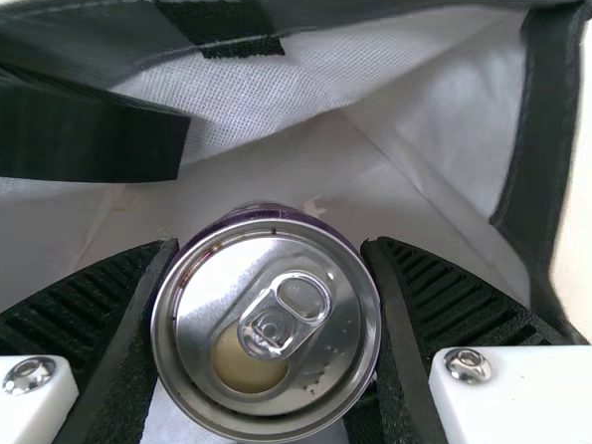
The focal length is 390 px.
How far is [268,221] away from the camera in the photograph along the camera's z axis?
0.095m

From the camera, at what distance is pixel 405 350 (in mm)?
75

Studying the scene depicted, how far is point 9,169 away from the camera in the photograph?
95 mm

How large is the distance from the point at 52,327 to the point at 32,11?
0.082m

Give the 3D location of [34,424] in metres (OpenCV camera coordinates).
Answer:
(-0.038, 0.029, 0.056)

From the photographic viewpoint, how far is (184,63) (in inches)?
5.12

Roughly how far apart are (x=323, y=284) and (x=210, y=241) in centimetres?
2.9

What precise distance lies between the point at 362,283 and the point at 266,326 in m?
0.026

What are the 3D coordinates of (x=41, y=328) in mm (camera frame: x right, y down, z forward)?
(-51, 21, 78)

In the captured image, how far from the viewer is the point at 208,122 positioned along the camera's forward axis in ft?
0.476

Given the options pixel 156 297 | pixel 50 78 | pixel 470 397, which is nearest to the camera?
pixel 470 397

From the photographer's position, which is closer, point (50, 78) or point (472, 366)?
point (472, 366)

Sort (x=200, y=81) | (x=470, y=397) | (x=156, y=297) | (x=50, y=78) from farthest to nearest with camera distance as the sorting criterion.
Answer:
(x=200, y=81) → (x=50, y=78) → (x=156, y=297) → (x=470, y=397)

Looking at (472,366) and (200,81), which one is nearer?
(472,366)

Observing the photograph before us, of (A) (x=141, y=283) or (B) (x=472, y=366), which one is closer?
(B) (x=472, y=366)

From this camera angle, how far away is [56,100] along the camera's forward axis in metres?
0.096

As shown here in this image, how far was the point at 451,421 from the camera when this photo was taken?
58 millimetres

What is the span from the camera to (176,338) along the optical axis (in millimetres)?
94

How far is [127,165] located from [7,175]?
0.030 meters

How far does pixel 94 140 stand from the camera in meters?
0.106

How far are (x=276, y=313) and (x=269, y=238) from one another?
1.8 cm

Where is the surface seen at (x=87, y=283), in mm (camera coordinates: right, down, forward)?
(-49, 14, 92)

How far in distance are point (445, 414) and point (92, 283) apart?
8.1 cm
